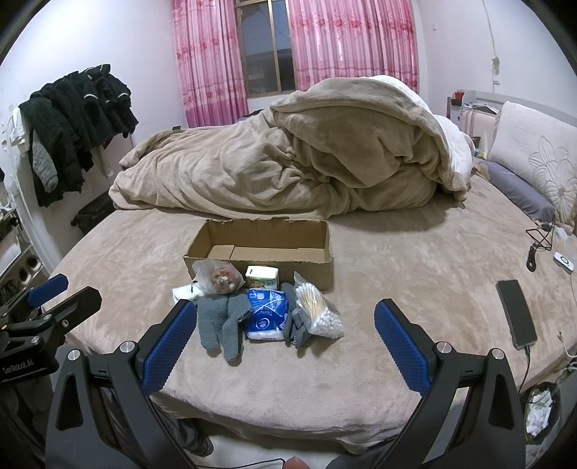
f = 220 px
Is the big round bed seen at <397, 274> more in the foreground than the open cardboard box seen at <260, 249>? yes
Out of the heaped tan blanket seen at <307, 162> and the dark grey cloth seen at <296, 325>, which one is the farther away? heaped tan blanket
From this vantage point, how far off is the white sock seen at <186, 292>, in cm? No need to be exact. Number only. 34
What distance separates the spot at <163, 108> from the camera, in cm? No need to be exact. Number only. 218
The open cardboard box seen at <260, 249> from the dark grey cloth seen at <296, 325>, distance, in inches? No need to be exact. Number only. 8
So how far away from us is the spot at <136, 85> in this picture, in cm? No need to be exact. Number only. 164
